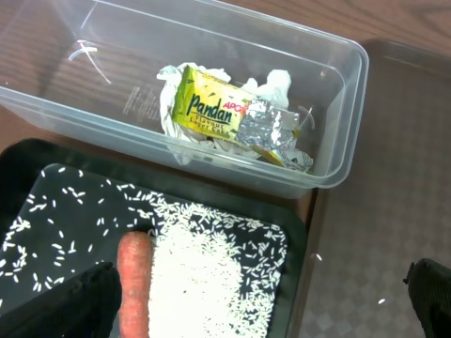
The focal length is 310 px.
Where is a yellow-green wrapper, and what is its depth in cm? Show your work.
Position in the image: (210, 101)
Edges: (177, 93), (240, 119)
Apparent size = √((240 − 177)² + (119 − 93)²) = 68 px
Physical size ≈ 6.1 cm
Distance from the camera = focal length × physical size ÷ apparent size = 310 × 6.1 ÷ 68 = 27.8 cm
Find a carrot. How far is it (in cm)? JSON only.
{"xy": [135, 243], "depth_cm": 25.5}
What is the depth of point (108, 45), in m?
0.34
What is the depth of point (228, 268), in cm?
27.9
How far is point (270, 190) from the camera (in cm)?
28.9
